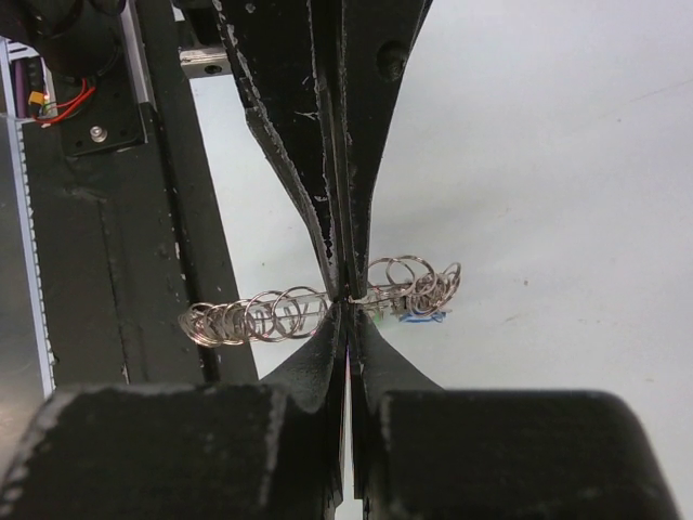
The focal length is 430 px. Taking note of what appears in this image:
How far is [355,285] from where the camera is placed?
0.13m

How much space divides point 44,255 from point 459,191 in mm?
366

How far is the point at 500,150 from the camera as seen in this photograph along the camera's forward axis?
39.8 cm

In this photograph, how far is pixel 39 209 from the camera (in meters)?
0.36

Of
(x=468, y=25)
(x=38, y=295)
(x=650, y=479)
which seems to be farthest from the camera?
(x=468, y=25)

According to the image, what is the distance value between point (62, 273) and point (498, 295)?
1.224 ft

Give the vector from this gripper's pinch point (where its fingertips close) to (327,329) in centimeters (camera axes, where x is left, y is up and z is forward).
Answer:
(0.5, -0.1, -3.5)

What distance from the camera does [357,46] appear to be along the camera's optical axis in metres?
0.11

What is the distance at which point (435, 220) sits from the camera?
1.246 feet

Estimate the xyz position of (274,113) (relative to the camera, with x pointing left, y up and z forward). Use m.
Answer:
(0.021, 0.040, 0.114)

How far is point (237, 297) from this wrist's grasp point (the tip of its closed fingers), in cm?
23.3

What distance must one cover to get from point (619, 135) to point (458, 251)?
0.20 meters

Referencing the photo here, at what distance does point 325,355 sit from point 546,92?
0.42m

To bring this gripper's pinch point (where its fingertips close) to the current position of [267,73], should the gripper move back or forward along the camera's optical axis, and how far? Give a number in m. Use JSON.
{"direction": "back", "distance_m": 0.043}

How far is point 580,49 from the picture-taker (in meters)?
0.43

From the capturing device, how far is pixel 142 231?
36.6cm

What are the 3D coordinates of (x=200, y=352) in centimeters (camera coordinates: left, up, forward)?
(12.4, -7.4, 34.8)

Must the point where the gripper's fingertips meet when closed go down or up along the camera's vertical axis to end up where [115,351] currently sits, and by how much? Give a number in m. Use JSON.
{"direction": "down", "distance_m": 0.056}

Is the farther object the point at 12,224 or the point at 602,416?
the point at 12,224

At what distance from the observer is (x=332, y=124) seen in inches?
4.73

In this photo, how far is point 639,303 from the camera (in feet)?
1.21

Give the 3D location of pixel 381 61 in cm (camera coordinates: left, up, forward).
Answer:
(-0.8, 5.3, 11.2)

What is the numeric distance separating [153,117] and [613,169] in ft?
1.43

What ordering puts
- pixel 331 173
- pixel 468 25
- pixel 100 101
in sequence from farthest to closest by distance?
pixel 468 25
pixel 100 101
pixel 331 173

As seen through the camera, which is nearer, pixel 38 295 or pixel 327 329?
pixel 327 329

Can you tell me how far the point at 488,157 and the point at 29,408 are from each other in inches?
17.51

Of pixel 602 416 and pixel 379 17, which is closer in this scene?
pixel 602 416
